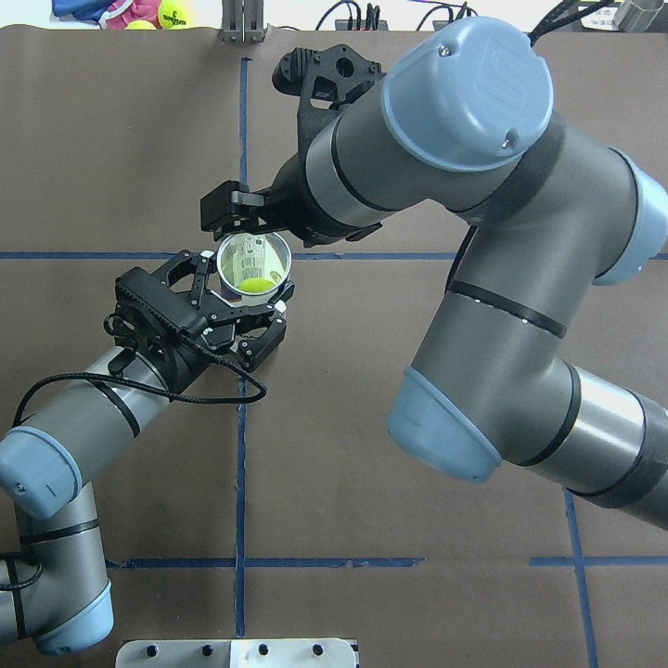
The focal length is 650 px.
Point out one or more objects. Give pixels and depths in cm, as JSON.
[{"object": "spare tennis ball on desk", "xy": [171, 14], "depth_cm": 112.2}, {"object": "small metal cup", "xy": [632, 15], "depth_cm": 107.8}, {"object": "aluminium frame post", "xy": [242, 22], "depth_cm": 99.2}]
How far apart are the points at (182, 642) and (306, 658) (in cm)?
13.7
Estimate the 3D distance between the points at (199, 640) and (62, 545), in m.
0.215
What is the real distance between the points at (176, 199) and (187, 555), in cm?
48.4
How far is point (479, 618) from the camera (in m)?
0.737
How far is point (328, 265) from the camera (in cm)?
89.2
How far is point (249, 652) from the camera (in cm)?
70.6
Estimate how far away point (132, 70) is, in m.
1.012
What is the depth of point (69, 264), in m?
0.892
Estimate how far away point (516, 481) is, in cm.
79.2
